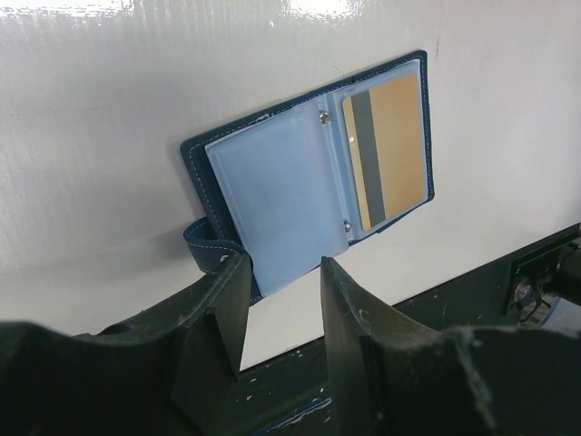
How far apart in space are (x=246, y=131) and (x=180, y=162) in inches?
1.35

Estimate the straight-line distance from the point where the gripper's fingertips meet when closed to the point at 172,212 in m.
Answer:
0.062

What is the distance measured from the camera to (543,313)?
1.532ft

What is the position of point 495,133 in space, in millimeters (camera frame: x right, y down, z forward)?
(158, -69, 278)

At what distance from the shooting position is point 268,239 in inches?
7.62

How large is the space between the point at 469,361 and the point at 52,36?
16.1 centimetres

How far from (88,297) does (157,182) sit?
6.3 cm

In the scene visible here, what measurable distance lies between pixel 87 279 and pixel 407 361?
0.163 meters

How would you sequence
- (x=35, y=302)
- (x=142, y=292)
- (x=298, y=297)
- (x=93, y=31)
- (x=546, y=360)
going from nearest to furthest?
(x=546, y=360)
(x=93, y=31)
(x=35, y=302)
(x=142, y=292)
(x=298, y=297)

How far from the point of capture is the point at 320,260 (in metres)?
0.218

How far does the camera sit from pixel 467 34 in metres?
0.227

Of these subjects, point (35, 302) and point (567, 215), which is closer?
point (35, 302)

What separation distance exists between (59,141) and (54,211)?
1.15 inches

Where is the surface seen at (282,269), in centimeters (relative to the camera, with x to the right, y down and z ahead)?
(-0.7, 2.8, 20.6)

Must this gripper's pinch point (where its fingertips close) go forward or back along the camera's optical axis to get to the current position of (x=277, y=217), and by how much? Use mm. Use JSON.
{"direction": "forward", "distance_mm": 43}

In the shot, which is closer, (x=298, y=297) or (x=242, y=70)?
(x=242, y=70)

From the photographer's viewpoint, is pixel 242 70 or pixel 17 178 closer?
pixel 17 178

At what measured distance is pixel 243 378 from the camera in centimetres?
23.6

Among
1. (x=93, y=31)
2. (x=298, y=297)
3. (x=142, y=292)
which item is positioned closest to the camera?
(x=93, y=31)

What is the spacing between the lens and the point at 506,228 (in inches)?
13.37

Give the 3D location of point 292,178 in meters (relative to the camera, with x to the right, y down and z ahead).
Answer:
(-0.001, -0.023, 0.190)

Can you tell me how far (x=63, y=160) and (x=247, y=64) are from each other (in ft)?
0.291

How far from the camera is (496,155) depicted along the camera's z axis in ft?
0.948

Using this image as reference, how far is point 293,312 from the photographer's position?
23.7 cm

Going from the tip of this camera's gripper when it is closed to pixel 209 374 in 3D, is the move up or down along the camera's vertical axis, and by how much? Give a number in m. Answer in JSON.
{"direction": "down", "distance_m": 0.019}

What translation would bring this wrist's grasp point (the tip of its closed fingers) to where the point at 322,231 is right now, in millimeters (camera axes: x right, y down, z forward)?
(21, -10, 63)

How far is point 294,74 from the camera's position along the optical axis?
178 millimetres
